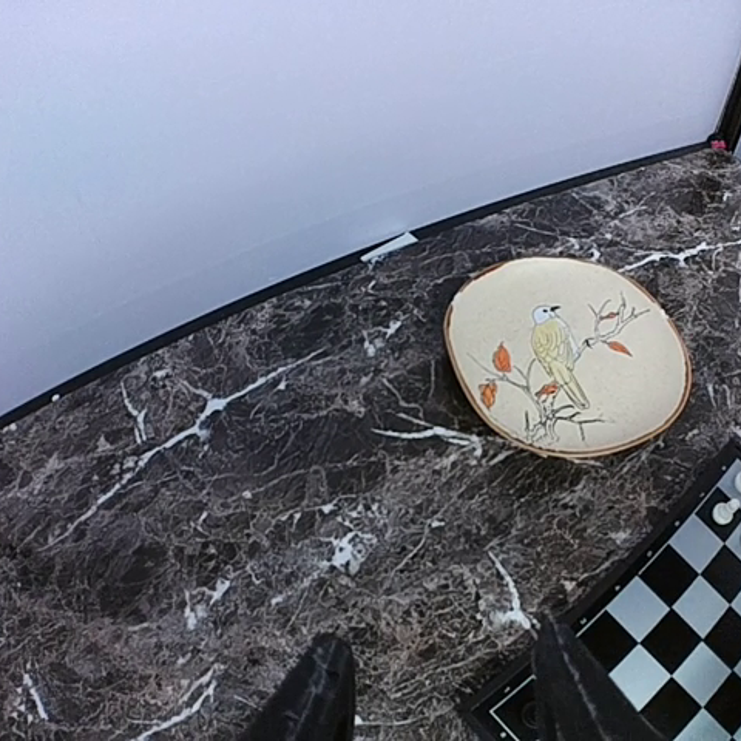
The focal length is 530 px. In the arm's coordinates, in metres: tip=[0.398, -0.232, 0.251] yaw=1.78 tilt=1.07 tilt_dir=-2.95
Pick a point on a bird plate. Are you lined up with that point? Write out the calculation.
Bird plate: at (571, 362)
Spot straight below the gripper: (432, 697)
Error right in the image: about 0.113 m
Error up in the image: about 0.243 m
Image right, in the arm's axes = (cos(yaw), sin(yaw)) = (cos(1.78), sin(1.78)) = (-0.208, 0.978)
Image up, in the arm's axes = (-sin(yaw), cos(yaw)) = (-0.978, -0.208)
Move = error right * image right + error up * image up = 0.113 * (-0.208, 0.978) + 0.243 * (-0.978, -0.208) = (-0.261, 0.060) m
Goal = tip + move = (0.398, -0.232) + (-0.261, 0.060) = (0.137, -0.172) m
Distance to move = sqrt((-0.261)^2 + 0.060^2) = 0.268 m
Lined up (within 0.02 m)? 0.268 >= 0.02, so no
